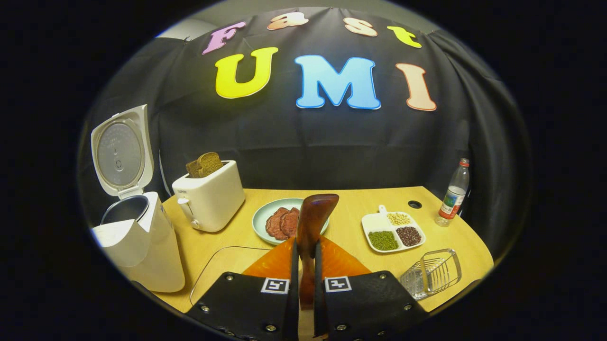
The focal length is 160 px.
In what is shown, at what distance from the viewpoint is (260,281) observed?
6.2 cm

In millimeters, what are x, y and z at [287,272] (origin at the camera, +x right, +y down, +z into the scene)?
(-11, 72, 78)

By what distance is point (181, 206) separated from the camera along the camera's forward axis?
28.9 centimetres

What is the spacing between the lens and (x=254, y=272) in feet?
0.249

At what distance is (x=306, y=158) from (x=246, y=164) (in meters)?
0.268

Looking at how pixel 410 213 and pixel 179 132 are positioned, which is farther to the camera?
pixel 179 132

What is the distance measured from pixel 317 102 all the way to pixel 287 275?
2.025 ft

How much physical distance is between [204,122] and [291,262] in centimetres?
75.1

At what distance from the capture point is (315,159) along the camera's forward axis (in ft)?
2.034

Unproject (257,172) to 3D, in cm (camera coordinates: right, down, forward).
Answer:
(-21.0, -0.6, 65.6)

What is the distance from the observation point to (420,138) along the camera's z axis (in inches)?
21.25

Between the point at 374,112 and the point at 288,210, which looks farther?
the point at 374,112

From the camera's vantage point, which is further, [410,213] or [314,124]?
[314,124]

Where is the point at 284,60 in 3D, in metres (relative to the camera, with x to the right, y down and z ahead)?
(-0.086, -0.561, 0.481)

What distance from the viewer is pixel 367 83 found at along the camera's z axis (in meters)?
0.496

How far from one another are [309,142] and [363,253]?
18.94 inches

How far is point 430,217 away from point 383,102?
1.755 ft

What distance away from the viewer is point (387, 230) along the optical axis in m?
0.319

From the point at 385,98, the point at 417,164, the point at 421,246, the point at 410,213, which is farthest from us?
the point at 417,164

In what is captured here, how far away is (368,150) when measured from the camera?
588 millimetres

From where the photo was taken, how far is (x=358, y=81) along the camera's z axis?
49.9cm

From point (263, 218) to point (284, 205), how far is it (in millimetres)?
88

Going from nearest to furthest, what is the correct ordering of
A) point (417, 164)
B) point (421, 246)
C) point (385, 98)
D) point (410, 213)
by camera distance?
point (421, 246)
point (410, 213)
point (385, 98)
point (417, 164)
